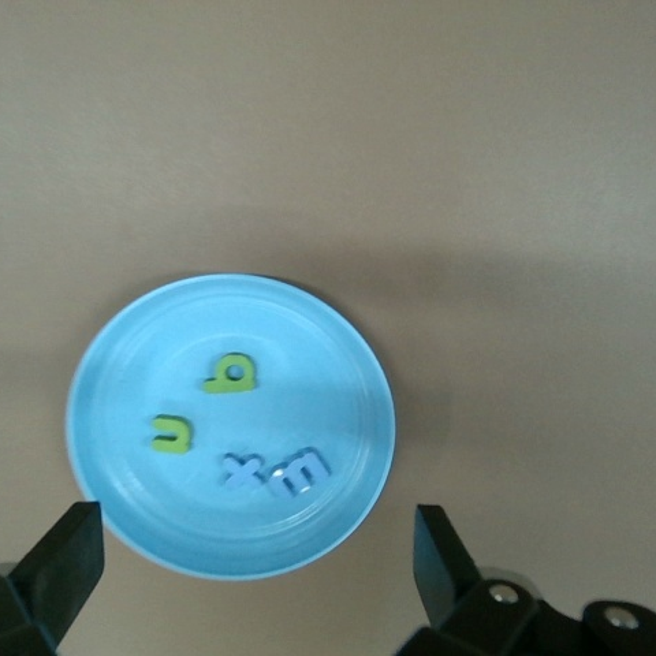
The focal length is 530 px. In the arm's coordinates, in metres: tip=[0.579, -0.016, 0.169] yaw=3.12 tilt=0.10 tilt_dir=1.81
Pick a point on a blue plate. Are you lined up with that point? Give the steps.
Blue plate: pixel (230, 403)
Spot straight below the gripper: (268, 381)
Gap right in the picture: about -0.025 m
Gap up in the picture: about -0.015 m
Picture right, in the arm's axes = (cos(yaw), sin(yaw)) = (cos(3.12), sin(3.12)) = (-1.000, 0.022)
Picture up, in the arm's axes = (-sin(yaw), cos(yaw)) = (-0.022, -1.000)
Move = gap right * picture right + gap up * picture up = -0.025 * (-1.000, 0.022) + (-0.015) * (-0.022, -1.000) = (0.025, 0.014) m
Target = tip + move = (0.579, -0.016) + (0.025, 0.014) = (0.604, -0.002) m
Distance to move = sqrt(0.025^2 + 0.014^2) = 0.029 m
Lined up (within 0.02 m)? 0.029 >= 0.02, so no
